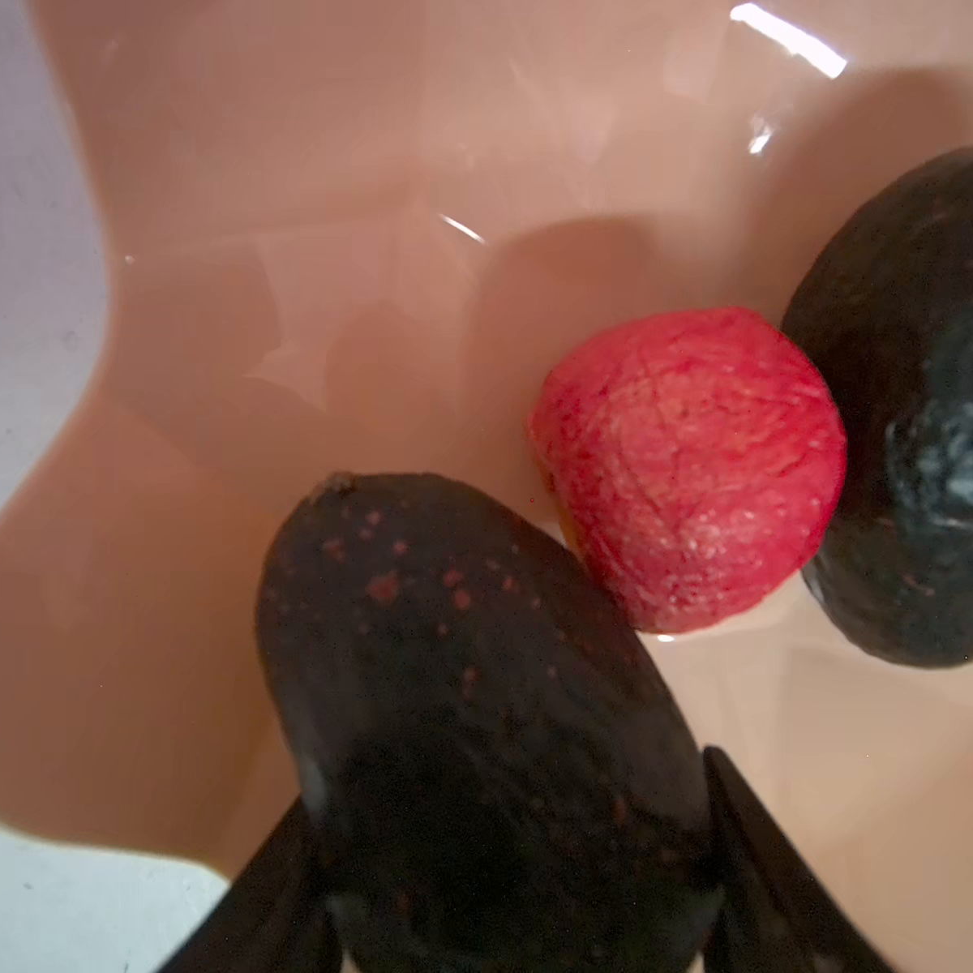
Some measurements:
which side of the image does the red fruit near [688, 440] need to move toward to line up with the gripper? left
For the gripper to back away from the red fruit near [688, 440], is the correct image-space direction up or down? down
